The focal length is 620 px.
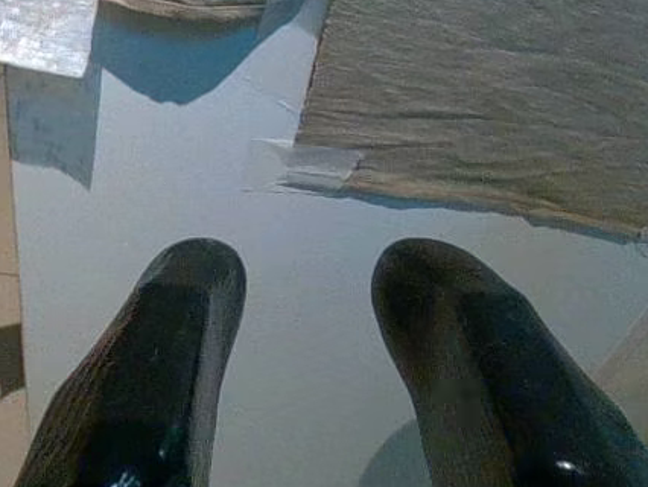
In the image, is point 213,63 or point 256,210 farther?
point 256,210

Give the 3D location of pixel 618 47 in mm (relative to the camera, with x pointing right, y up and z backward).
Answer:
(186, 124, -404)

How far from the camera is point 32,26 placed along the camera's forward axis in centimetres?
34.9

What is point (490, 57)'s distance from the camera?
1.321 ft

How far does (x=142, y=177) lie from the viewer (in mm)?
458

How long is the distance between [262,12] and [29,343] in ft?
1.283

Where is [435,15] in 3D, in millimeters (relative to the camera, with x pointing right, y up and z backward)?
(68, 140, -381)

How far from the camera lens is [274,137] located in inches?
17.49

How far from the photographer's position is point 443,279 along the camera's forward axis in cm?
8.9

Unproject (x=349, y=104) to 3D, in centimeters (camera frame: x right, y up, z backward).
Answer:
(1.7, 9.5, -42.3)

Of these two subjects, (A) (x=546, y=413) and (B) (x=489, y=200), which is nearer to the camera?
(A) (x=546, y=413)

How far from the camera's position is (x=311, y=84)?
0.415 meters

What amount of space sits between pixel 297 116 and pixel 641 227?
29.6 cm

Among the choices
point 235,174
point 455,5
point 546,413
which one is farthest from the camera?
point 235,174

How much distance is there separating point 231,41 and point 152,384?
1.196 ft

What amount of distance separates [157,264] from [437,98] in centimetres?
35.9

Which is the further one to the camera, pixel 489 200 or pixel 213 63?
pixel 489 200

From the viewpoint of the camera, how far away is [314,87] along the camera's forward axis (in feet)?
1.358

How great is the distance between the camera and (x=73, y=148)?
17.15 inches

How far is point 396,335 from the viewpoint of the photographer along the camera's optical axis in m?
0.101

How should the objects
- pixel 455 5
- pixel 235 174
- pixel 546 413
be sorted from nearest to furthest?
pixel 546 413 < pixel 455 5 < pixel 235 174

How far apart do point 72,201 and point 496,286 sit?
0.441m
